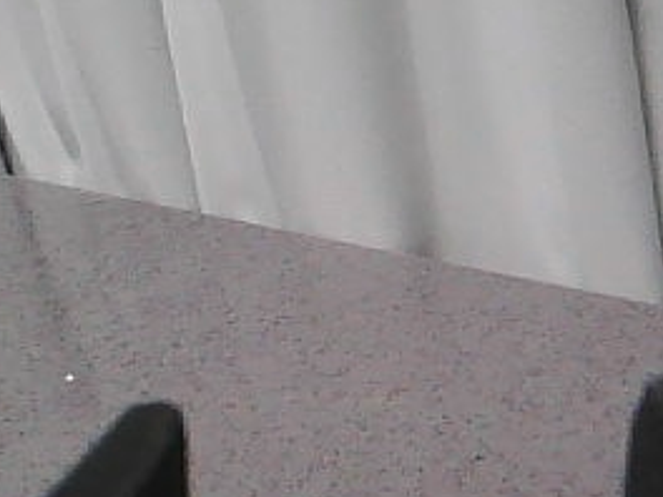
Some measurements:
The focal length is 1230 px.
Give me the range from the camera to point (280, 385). In camera coordinates, point (280, 385) has a depth of 0.683 m.
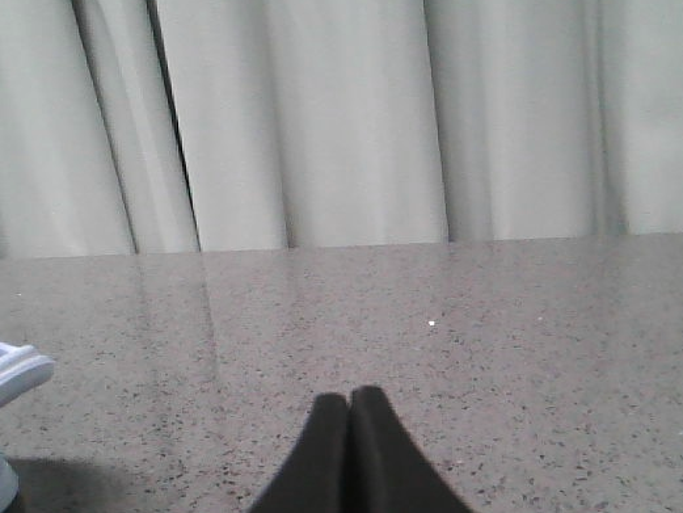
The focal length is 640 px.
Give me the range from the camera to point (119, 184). In camera coordinates, point (119, 184) has a depth of 0.705 m.
